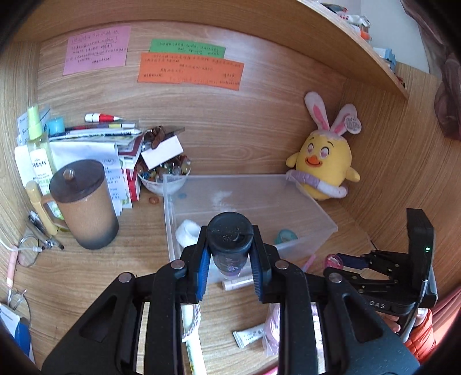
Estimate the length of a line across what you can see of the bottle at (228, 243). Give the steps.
Real size ≈ 2.6 cm
Opposite edges: (207, 237), (248, 250)
Size in pixels = sqrt((248 - 207)^2 + (250 - 237)^2) = 43 px
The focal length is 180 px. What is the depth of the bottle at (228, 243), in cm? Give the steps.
Distance from the camera = focal length * real size / size in pixels = 180 * 2.6 / 43 = 10.9 cm
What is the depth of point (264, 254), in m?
0.09
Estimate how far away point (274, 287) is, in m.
0.07
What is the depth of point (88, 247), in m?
0.19
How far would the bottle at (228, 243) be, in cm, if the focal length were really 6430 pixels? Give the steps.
Distance from the camera = focal length * real size / size in pixels = 6430 * 2.6 / 43 = 388.8 cm
